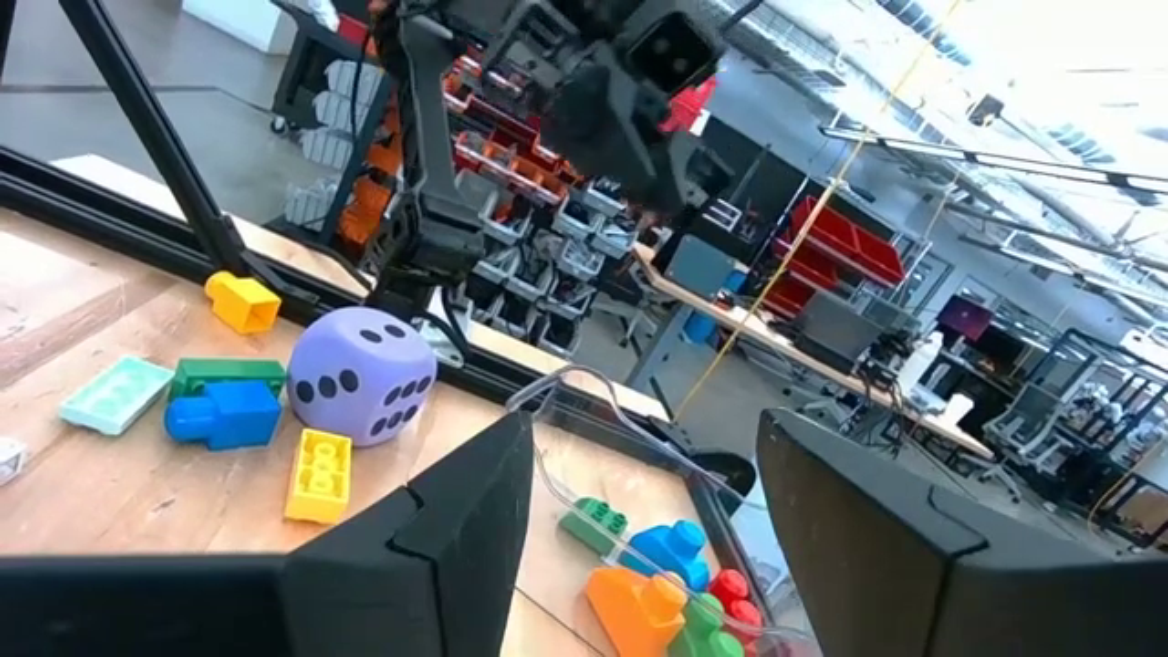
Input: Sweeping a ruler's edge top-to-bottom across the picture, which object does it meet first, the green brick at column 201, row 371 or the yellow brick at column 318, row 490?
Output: the green brick
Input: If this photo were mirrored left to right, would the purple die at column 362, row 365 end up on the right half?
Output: yes
